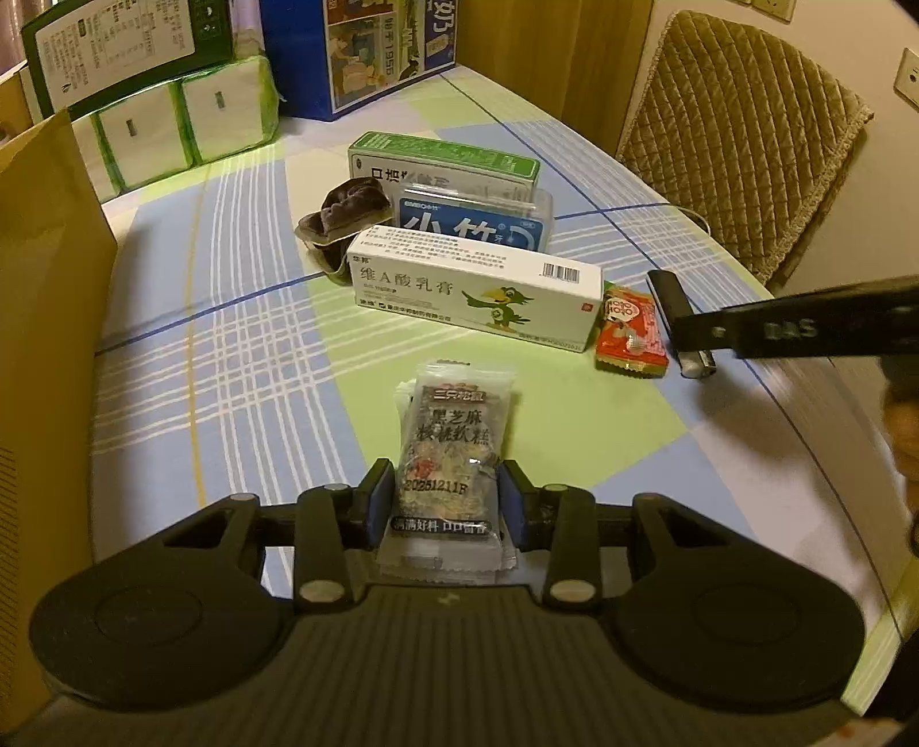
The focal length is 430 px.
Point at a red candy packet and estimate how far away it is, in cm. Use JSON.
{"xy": [630, 343], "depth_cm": 20.4}
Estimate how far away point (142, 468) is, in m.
0.164
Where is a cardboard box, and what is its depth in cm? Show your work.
Position in the image: (544, 299)
Endpoints: (348, 257), (597, 310)
Size in the image = √((597 - 348)² + (310 - 257)²) = 255 px
True size ≈ 12.6 cm
Depth = focal length · true size / size in the image = 430 · 12.6 / 255 = 21.2 cm
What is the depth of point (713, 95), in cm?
53.9
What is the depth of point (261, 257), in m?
0.255
